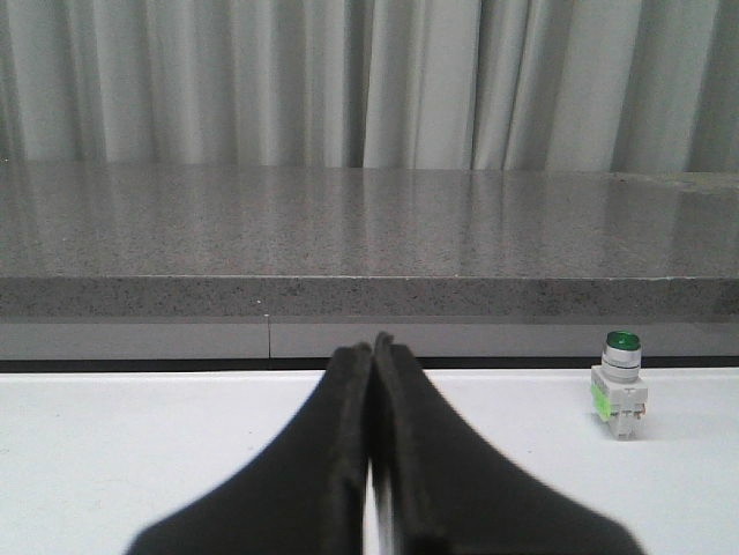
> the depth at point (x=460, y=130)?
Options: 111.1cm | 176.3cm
111.1cm
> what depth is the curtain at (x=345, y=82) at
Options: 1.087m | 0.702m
1.087m
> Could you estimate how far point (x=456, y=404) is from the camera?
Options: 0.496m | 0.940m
0.496m
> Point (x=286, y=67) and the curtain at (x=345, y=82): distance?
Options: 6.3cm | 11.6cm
11.6cm
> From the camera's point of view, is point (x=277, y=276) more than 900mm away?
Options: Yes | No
No
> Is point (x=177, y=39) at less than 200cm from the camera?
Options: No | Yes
Yes
